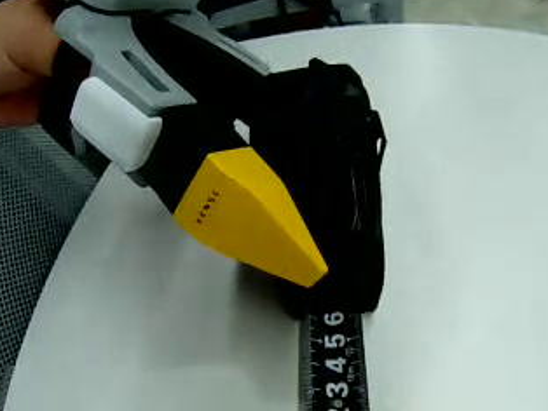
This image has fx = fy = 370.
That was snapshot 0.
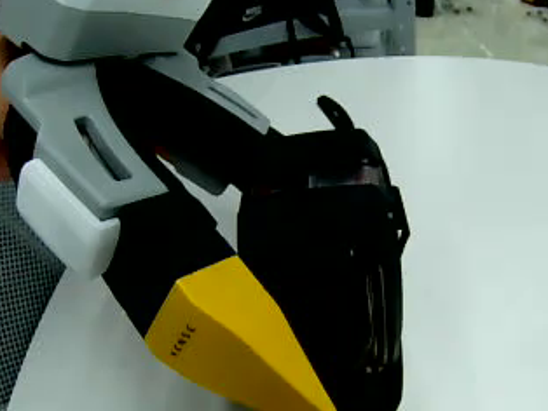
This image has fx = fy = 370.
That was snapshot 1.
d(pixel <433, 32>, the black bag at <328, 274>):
115.1 in
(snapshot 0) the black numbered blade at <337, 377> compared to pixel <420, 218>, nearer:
The black numbered blade at <337, 377>
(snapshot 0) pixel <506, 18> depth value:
82.2 in
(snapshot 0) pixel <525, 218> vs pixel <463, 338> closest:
Pixel <463, 338>
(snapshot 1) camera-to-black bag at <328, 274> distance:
3.6 in
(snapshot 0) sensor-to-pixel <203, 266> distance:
7.4 in
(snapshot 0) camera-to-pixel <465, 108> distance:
9.4 in
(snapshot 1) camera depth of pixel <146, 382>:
6.0 in
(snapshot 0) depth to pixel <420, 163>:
8.2 in
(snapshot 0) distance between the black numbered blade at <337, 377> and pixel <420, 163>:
5.6 in
